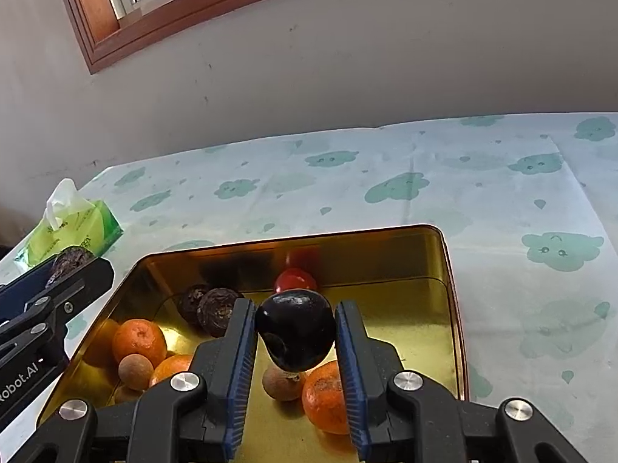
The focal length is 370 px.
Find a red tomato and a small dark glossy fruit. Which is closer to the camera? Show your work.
Red tomato: pixel (292, 278), depth ≈ 25.9 cm
Small dark glossy fruit: pixel (295, 321), depth ≈ 11.0 cm
Depths: 11.0 < 25.9
Closer to the camera: small dark glossy fruit
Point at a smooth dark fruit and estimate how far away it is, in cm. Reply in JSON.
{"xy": [187, 305], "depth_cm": 27.6}
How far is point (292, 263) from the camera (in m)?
0.268
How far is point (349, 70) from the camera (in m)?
0.591
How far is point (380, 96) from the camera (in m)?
0.595
